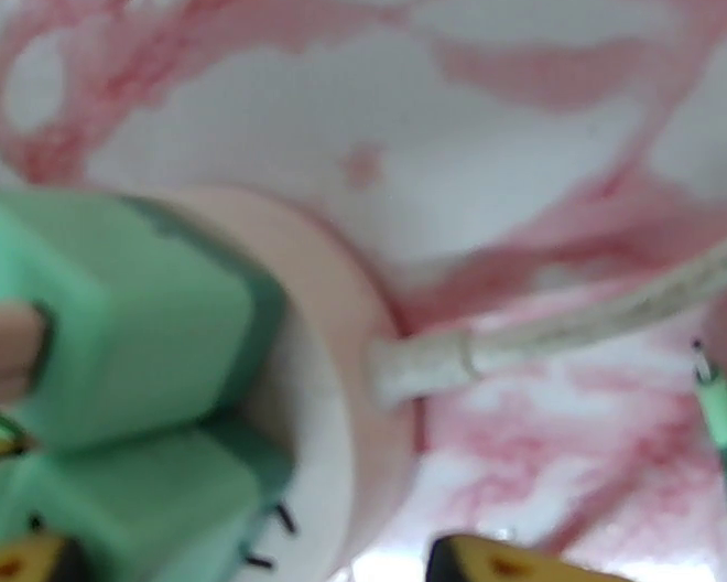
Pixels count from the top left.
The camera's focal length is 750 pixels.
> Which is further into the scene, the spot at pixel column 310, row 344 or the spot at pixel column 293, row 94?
the spot at pixel column 293, row 94
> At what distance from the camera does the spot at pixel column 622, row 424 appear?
135 mm
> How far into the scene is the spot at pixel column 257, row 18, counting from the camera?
151 mm
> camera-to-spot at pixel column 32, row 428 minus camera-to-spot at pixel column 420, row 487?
-64 mm
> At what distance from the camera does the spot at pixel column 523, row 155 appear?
134 mm
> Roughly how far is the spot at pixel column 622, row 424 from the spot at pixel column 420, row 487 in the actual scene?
47 mm
